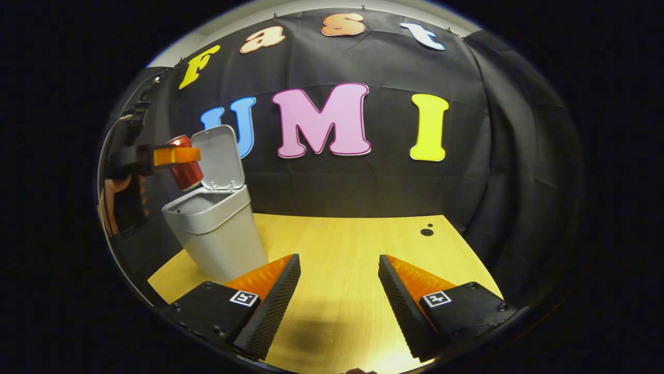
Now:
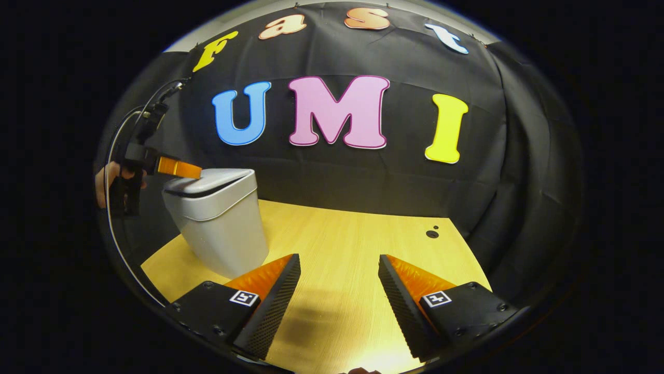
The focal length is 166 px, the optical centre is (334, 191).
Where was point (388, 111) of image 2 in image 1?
[370, 116]
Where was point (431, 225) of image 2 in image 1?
[425, 224]
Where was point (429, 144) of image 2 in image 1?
[414, 144]
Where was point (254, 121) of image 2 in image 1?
[243, 137]
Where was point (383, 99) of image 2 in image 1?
[364, 105]
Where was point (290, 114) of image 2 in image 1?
[276, 128]
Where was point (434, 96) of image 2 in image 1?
[414, 97]
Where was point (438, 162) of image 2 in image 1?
[425, 161]
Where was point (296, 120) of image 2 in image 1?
[282, 133]
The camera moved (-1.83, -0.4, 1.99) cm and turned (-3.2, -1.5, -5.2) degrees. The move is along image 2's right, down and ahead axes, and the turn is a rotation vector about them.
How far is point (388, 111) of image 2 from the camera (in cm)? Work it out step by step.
Match in image 1: (370, 116)
Lens distortion: too large to triangulate
Depth ≈ 50.6 cm
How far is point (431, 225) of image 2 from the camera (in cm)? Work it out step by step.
Match in image 1: (425, 224)
Lens distortion: too large to triangulate
Depth ≈ 67.7 cm
